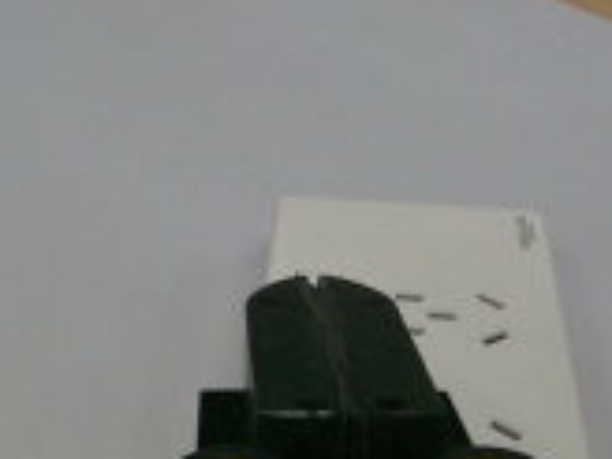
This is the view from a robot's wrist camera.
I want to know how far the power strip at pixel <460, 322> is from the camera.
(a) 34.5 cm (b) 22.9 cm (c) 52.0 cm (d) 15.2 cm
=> (b) 22.9 cm
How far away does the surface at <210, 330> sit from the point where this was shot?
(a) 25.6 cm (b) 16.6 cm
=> (a) 25.6 cm
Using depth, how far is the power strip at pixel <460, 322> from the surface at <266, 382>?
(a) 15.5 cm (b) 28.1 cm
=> (a) 15.5 cm
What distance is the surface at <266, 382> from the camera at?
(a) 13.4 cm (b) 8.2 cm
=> (b) 8.2 cm
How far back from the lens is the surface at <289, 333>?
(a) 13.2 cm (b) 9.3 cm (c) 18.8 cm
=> (b) 9.3 cm
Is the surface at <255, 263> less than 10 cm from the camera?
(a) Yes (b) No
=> (b) No
